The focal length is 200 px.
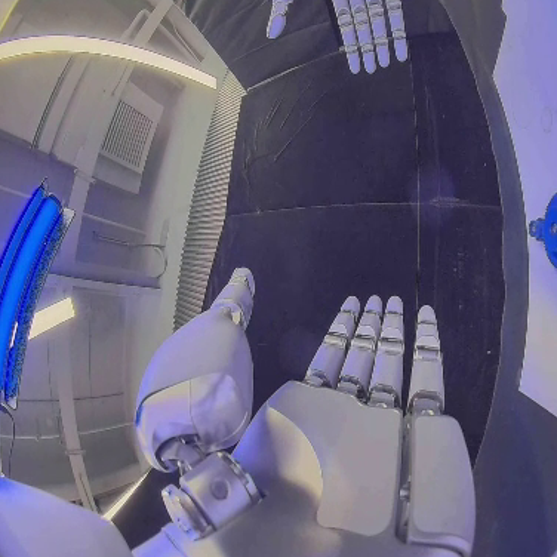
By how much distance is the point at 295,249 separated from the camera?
0.799 m

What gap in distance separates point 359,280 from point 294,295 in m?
0.255

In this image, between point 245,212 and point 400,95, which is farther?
point 245,212

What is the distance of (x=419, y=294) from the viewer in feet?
1.781

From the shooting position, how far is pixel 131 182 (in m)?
1.316

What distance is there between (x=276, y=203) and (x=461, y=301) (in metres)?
0.786

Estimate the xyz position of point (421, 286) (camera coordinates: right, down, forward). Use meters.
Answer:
(0.455, 0.024, 0.543)

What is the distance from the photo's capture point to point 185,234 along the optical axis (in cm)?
128.1

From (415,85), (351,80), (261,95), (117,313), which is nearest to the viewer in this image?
(415,85)

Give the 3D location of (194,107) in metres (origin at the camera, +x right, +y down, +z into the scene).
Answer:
(-0.860, -1.342, 1.642)

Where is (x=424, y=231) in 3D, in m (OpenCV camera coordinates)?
(0.479, -0.122, 0.548)

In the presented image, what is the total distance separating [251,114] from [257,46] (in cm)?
34.2

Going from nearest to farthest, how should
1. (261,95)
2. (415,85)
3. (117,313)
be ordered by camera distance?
(415,85) → (261,95) → (117,313)

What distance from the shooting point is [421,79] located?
546 mm

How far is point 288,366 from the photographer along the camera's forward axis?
0.737 metres

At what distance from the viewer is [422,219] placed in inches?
21.73

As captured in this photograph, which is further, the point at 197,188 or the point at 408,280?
the point at 197,188

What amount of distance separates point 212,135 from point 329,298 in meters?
1.237

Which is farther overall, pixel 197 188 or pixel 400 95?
pixel 197 188

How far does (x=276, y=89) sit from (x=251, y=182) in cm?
51.1

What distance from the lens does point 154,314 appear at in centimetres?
144.7

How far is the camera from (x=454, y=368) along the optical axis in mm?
456

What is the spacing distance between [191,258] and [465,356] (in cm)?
138.2
